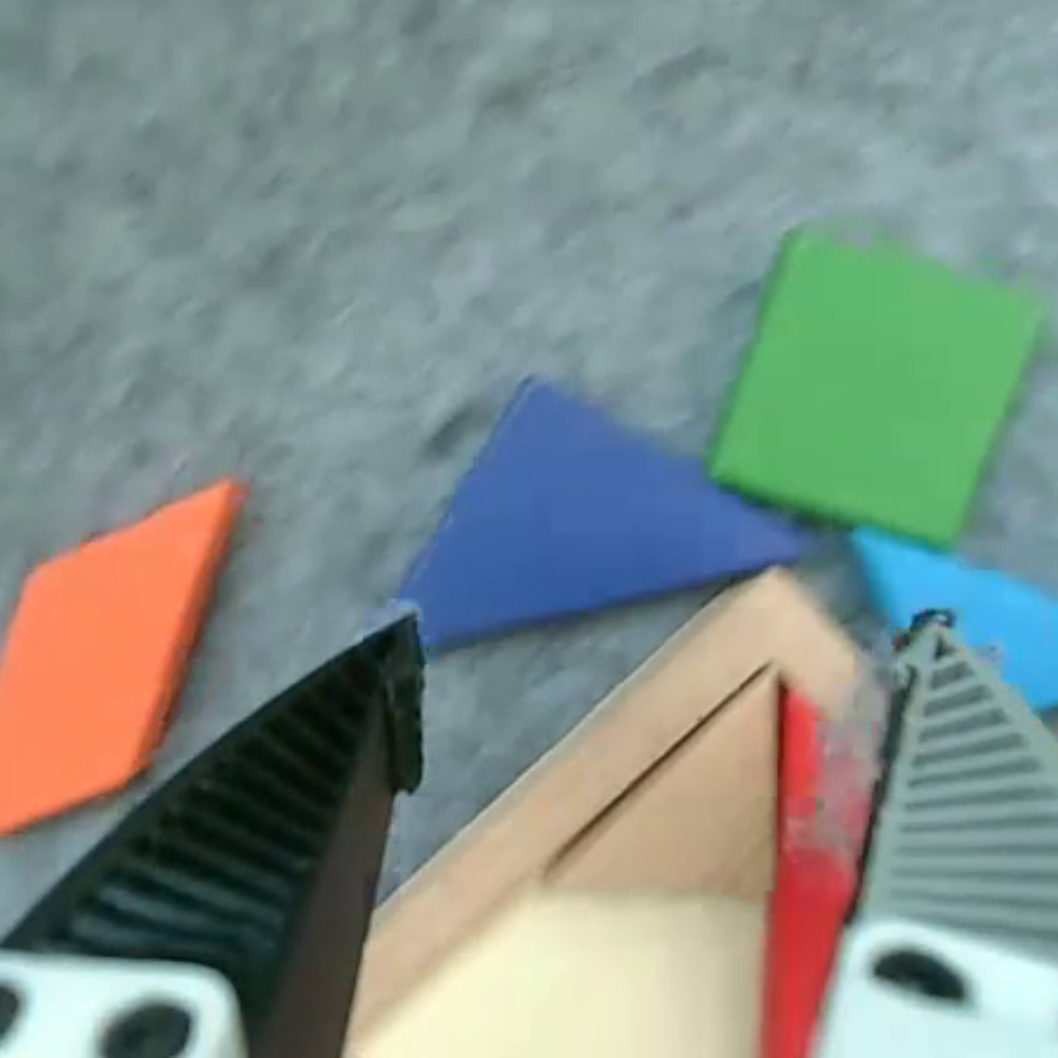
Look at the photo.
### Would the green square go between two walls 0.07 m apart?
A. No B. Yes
B

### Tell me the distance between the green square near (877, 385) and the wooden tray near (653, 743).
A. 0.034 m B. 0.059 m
B

